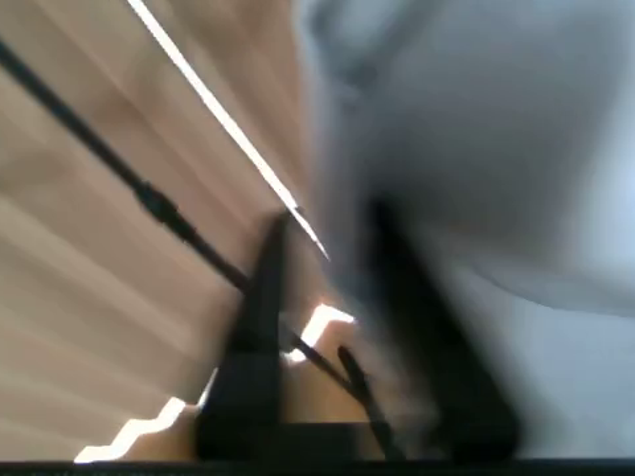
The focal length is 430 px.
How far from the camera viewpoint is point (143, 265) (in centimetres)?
92.4

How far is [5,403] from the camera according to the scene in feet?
3.374

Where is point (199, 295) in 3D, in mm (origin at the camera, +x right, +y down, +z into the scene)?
(-294, 141, 1057)

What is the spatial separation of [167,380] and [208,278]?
14.75 inches

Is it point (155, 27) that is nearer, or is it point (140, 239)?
point (155, 27)

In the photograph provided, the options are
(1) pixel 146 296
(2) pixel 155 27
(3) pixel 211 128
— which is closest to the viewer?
(2) pixel 155 27

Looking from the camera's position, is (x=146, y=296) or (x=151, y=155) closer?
(x=151, y=155)

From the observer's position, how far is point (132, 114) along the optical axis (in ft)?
2.431

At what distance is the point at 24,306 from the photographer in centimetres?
86.4

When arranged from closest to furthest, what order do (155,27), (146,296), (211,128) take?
(155,27)
(211,128)
(146,296)

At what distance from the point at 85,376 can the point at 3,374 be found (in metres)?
0.177

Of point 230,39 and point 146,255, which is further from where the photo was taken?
point 146,255

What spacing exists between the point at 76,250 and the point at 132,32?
1.405ft

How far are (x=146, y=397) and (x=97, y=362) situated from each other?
0.227 m

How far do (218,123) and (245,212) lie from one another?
0.239 m

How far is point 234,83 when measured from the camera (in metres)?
0.717

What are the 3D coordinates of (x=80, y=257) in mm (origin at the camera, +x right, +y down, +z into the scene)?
(-471, 38, 830)

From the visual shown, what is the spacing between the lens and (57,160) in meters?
0.728

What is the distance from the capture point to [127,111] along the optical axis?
0.732m

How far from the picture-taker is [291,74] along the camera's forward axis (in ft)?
2.528

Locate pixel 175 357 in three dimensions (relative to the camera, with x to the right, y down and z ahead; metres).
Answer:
(-0.392, 0.328, 1.166)

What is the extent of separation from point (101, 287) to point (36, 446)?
661 millimetres

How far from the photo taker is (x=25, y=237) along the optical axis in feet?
2.541
